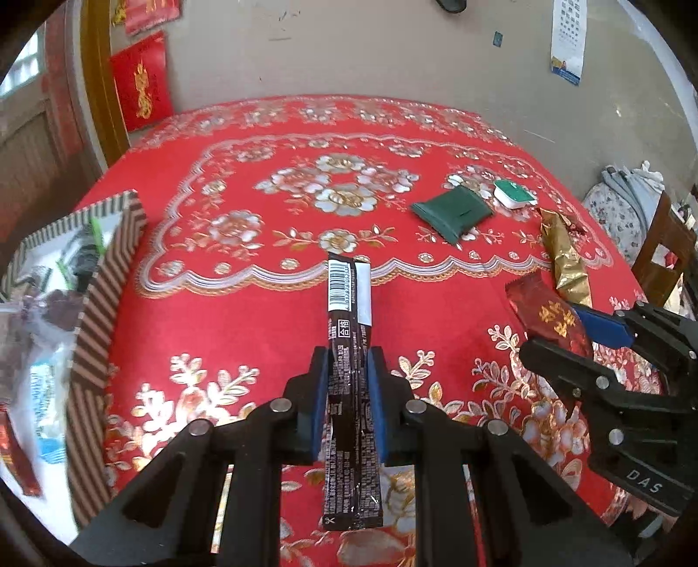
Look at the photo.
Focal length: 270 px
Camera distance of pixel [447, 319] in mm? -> Estimated at 167 millimeters.
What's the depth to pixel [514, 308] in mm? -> Its depth is about 111 millimeters.
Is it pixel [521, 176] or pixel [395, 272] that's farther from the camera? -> Pixel [521, 176], by depth.
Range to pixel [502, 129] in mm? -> Looks like 619 millimeters.
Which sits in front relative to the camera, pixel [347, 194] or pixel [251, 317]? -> Pixel [251, 317] is closest.
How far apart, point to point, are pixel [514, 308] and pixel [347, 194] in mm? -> Estimated: 184 millimeters.
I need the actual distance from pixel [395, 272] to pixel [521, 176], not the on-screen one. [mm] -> I get 330 millimeters.
